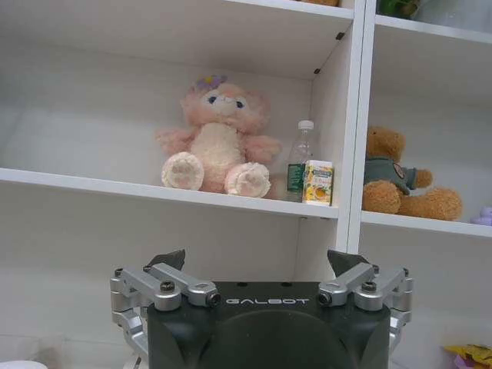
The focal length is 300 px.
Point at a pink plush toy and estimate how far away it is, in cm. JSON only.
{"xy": [219, 157], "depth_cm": 56.6}
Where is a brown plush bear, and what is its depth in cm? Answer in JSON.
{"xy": [381, 146], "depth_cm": 64.3}
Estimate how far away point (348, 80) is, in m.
0.509
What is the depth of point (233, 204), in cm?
47.0
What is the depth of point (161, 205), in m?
0.696
